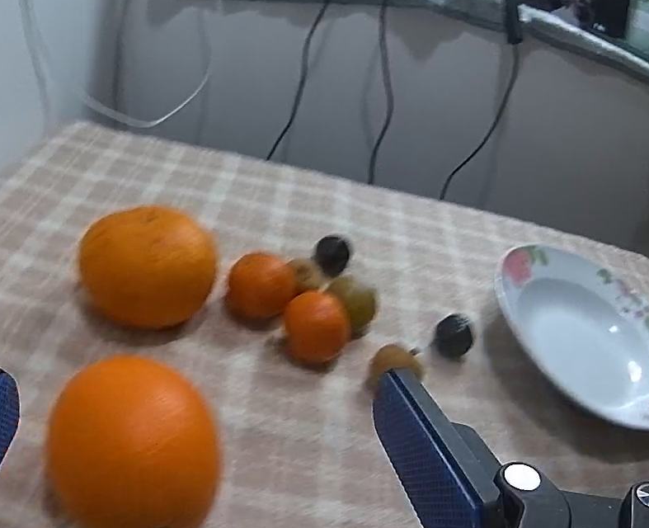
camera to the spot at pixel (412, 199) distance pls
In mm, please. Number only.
467

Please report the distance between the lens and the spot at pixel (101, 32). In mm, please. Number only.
482

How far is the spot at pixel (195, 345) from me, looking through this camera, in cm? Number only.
26.0

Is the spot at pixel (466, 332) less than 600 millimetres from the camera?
yes

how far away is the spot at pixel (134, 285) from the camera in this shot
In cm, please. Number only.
23.0

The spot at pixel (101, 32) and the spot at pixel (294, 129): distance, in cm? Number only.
26.3

